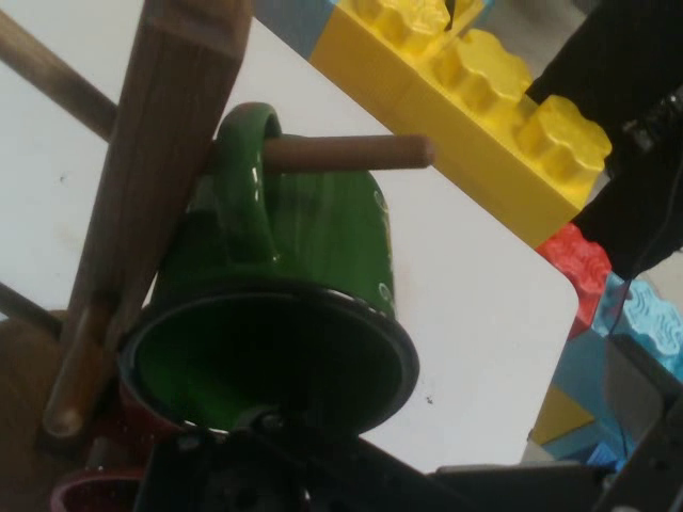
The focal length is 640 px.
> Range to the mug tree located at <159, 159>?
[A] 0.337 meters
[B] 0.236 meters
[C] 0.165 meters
C
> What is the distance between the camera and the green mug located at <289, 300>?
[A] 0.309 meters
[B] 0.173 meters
B
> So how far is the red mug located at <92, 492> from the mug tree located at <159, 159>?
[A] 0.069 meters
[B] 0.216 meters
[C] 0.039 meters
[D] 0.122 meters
B
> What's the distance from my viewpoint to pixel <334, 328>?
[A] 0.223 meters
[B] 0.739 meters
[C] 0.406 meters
A
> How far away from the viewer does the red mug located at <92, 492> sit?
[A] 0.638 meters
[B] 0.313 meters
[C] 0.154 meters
B
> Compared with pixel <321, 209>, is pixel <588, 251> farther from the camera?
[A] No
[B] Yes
B
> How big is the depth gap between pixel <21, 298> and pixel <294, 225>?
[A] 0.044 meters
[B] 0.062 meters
B
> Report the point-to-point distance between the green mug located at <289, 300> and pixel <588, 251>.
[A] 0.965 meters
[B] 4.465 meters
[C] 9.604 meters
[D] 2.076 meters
A
